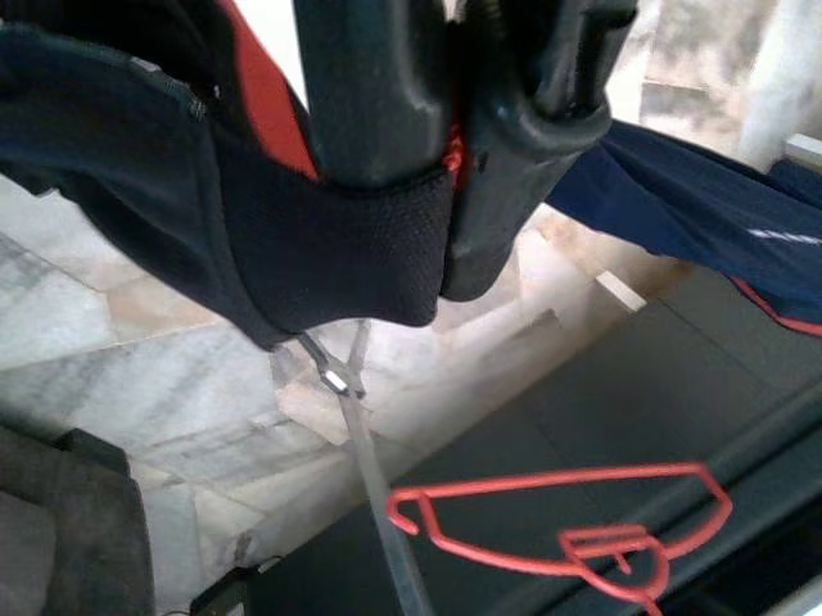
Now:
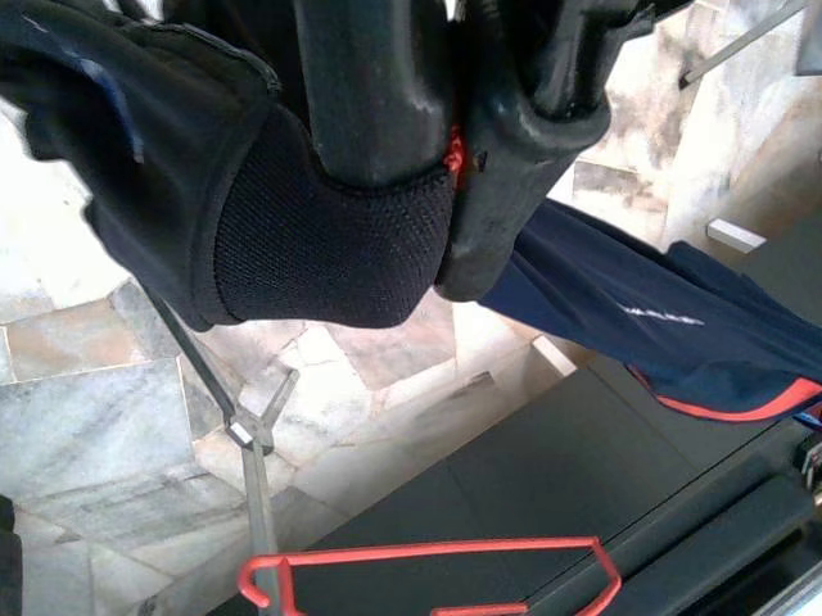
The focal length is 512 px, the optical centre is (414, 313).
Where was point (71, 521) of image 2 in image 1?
[174, 467]
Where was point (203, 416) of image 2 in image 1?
[284, 367]
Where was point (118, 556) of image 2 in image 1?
[216, 496]
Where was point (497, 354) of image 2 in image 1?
[560, 292]
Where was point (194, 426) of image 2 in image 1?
[276, 377]
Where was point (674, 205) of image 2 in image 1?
[749, 123]
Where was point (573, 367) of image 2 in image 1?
[642, 301]
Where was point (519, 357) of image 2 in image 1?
[582, 293]
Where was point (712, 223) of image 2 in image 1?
[790, 140]
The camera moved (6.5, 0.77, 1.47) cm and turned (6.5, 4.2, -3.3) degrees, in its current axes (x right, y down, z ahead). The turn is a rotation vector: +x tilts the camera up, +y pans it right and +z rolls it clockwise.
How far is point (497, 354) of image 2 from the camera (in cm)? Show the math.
Match in image 1: (560, 292)
Lens distortion: small
Without the rotation = (560, 292) rotated by (-6.5, -4.2, 3.3) degrees = (520, 357)
Parallax in x = 520 - 497 = 23 px
Pixels from centre = 520 - 414 = 106 px
Depth = (focal length * move right - pixels from centre * move ahead) / parallax = (512 * 6.5 - 106 * 1.47) / 23 = (3328 - 155.82) / 23 = 3172.18 / 23 = 137.9 cm
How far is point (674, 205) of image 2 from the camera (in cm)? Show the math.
Match in image 1: (749, 123)
Lens distortion: small
Without the rotation = (749, 123) rotated by (-6.5, -4.2, 3.3) degrees = (696, 210)
Parallax in x = 696 - 674 = 22 px
Pixels from centre = 696 - 414 = 282 px
Depth = (focal length * move right - pixels from centre * move ahead) / parallax = (512 * 6.5 - 282 * 1.47) / 22 = (3328 - 414.54) / 22 = 2913.46 / 22 = 132.4 cm
